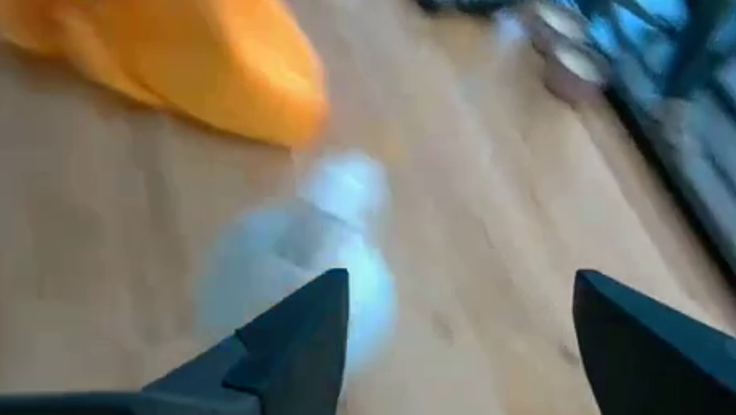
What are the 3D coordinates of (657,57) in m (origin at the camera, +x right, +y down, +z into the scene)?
(1.289, -0.670, 2.198)

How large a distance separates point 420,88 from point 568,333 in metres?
0.25

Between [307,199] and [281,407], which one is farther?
[307,199]

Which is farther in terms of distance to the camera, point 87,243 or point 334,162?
point 334,162

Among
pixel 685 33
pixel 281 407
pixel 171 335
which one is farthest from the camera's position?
pixel 685 33

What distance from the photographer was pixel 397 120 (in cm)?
46.1

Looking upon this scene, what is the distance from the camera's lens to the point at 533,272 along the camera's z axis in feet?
1.36

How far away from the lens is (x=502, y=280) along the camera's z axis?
15.83 inches

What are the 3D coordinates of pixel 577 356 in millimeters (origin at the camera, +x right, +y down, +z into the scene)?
(159, 113, 384)

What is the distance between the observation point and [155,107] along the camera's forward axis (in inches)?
15.89

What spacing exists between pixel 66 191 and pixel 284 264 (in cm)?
14.4

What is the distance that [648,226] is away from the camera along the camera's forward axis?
0.48 metres

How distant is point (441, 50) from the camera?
1.723ft

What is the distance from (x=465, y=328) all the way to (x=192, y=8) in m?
0.29

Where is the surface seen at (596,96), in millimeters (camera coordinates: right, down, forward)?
(254, -124, 559)

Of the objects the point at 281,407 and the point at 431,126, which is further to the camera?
the point at 431,126

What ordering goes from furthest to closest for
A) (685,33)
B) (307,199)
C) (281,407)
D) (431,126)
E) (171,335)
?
1. (685,33)
2. (431,126)
3. (307,199)
4. (171,335)
5. (281,407)

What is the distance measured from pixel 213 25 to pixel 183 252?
0.495ft

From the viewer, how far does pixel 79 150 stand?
1.219ft

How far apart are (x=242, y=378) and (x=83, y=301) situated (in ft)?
0.98

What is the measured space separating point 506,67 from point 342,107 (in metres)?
0.20

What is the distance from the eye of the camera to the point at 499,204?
44.1cm

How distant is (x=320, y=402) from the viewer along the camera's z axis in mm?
86
